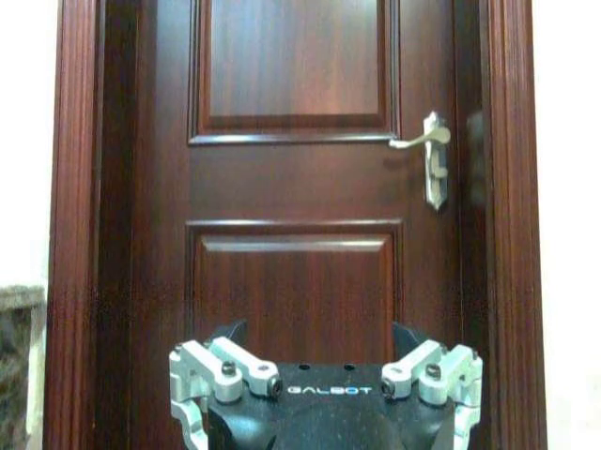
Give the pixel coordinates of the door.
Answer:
[300,188]

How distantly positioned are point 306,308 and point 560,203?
46.6 centimetres

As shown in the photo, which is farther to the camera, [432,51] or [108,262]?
[432,51]

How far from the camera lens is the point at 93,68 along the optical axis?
547 mm

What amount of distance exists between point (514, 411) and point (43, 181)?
0.872 metres

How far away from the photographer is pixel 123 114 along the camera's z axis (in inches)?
23.87

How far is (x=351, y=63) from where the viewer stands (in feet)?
2.100

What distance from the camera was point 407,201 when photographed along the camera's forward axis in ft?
2.038

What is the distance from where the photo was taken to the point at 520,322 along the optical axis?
49.5 centimetres

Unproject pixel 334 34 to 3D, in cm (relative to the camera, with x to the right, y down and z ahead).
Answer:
(6.0, -30.7, 64.4)

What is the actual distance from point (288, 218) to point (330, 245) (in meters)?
0.093

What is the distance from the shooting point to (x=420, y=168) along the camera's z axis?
623 mm

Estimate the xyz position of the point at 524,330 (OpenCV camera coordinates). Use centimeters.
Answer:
(35.2, 12.4, 49.3)

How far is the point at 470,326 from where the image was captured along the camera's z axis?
57.0cm

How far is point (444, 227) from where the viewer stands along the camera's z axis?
615 millimetres

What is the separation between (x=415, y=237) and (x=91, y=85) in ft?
2.107
